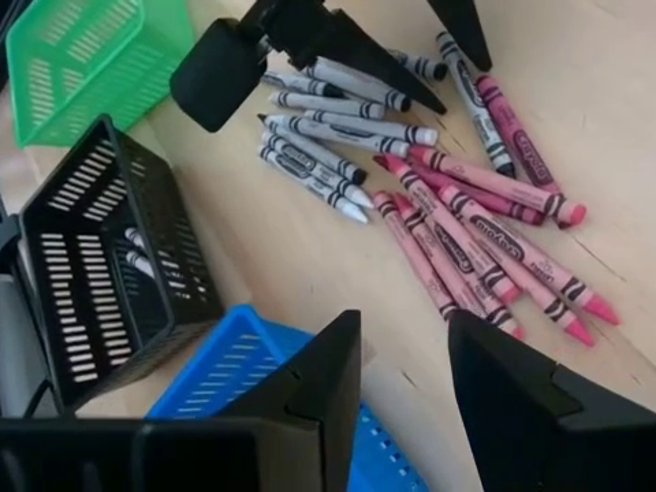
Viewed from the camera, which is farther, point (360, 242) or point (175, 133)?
point (175, 133)

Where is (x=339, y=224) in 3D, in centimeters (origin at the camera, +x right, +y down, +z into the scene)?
(0.7, -1.2, 24.7)

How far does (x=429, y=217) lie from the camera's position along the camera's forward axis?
0.686 ft

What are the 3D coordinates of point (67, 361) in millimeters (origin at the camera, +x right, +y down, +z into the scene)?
(-164, 73, 294)

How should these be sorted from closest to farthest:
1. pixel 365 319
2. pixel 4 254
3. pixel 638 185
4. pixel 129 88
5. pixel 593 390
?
pixel 593 390 < pixel 638 185 < pixel 365 319 < pixel 129 88 < pixel 4 254

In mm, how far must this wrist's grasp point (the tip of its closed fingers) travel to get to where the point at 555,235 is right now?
112

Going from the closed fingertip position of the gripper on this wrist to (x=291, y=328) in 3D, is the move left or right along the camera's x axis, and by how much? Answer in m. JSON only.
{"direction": "left", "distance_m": 0.038}

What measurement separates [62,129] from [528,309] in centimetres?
33.6

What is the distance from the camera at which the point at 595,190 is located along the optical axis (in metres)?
0.178

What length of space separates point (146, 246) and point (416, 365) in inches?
6.23

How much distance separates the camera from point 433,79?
22.7 centimetres

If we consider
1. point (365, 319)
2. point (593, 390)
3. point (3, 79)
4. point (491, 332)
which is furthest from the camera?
point (3, 79)

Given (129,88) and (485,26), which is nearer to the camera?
(485,26)

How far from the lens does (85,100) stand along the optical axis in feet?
1.043

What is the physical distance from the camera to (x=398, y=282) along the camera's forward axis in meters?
0.223

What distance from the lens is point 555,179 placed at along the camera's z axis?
18.8 centimetres

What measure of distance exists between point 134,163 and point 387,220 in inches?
6.52

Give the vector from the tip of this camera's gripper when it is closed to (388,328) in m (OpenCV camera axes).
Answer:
(0.011, 0.023, 0.115)

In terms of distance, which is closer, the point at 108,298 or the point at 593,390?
the point at 593,390

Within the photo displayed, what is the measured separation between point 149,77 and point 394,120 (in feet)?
0.608

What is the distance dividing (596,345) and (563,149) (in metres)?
0.085

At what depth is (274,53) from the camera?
294mm

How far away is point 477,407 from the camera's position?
8.4 cm

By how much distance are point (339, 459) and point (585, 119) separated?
18.1 cm

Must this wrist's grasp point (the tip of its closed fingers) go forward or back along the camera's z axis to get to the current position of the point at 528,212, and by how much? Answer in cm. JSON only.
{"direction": "forward", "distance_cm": 7.7}

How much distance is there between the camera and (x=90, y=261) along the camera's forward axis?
0.344 m

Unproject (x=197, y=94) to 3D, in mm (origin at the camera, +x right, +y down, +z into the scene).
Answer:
(-53, -62, 186)
